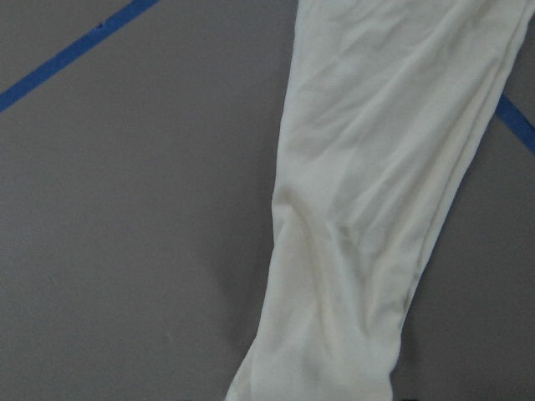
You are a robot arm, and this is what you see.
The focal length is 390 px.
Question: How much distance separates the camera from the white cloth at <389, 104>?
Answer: I'd estimate 0.190 meters.

